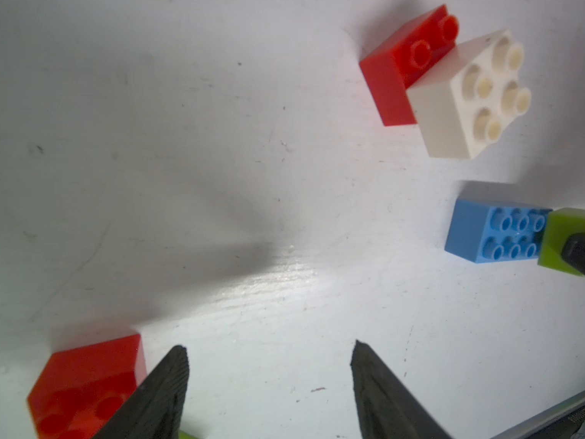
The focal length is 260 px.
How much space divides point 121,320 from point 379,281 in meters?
0.131

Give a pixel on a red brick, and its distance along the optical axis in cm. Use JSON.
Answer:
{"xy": [87, 375], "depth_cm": 8.5}

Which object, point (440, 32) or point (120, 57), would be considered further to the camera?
point (440, 32)

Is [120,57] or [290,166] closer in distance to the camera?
[120,57]

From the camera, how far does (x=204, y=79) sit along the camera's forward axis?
3.61 inches

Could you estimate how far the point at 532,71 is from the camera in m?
0.160

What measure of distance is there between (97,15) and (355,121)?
0.340ft

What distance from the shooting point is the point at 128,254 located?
0.096 meters

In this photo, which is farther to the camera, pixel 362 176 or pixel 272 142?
pixel 362 176

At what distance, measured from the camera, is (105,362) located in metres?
0.091

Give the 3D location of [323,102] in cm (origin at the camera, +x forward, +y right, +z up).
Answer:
(11.3, 1.3, 4.8)

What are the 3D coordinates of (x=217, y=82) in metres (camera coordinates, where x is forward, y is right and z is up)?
(0.094, -0.029, 0.049)

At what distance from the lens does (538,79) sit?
163mm

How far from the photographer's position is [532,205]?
0.192 metres

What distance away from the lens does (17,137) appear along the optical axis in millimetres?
74

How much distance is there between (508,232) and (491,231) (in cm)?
1.2

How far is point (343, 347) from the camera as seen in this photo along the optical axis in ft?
0.512

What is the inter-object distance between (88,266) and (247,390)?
3.80 inches
